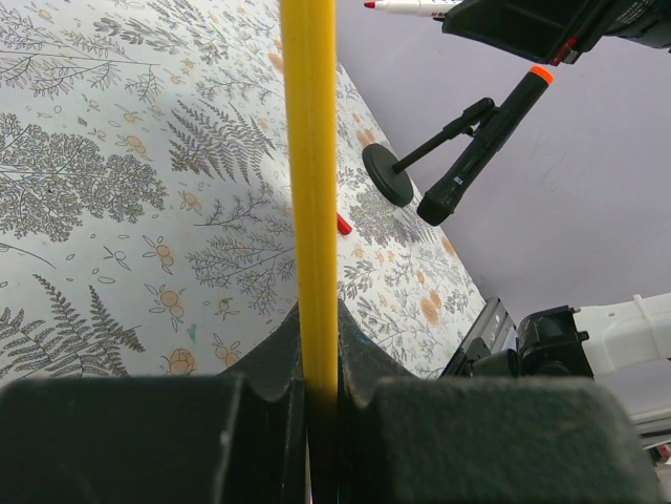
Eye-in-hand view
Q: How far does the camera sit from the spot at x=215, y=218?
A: 34 centimeters
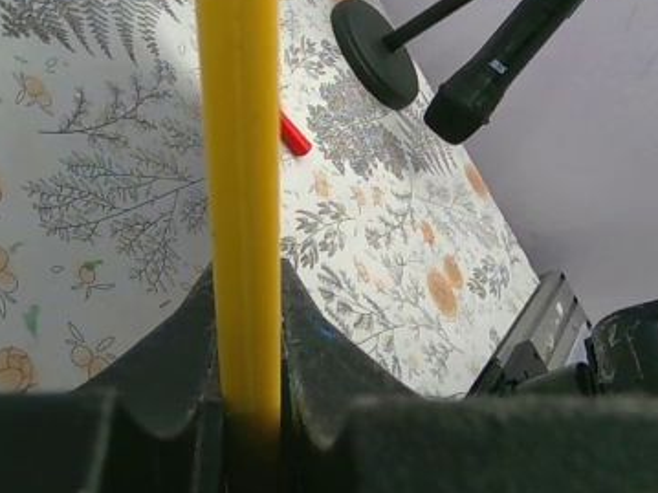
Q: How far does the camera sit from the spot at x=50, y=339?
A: 27 centimeters
